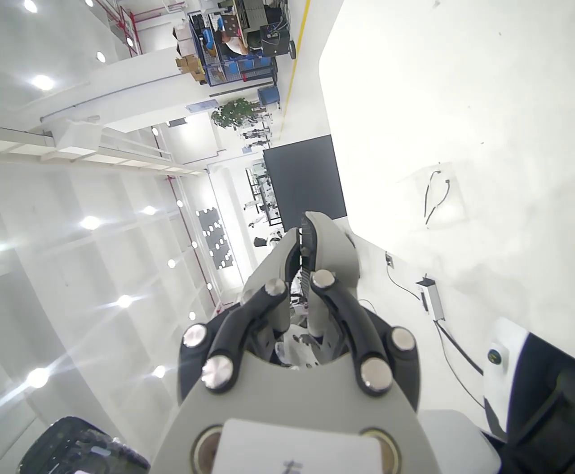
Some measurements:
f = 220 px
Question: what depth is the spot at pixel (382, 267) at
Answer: Maybe 2.361 m.

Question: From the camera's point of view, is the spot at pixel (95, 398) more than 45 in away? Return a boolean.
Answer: true

